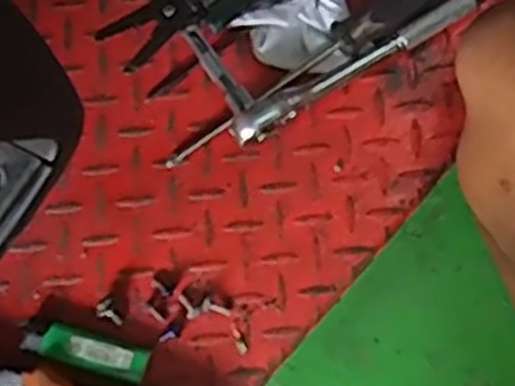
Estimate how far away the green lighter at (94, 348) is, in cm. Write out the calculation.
Endpoints: (25, 333), (146, 369)
True size ~ 8.1 cm
Apparent size = sqrt((146 - 25)**2 + (369 - 333)**2) = 126 px
Focal length ~ 880 px
Depth = focal length * true size / apparent size = 880 * 8.1 / 126 = 56.6 cm
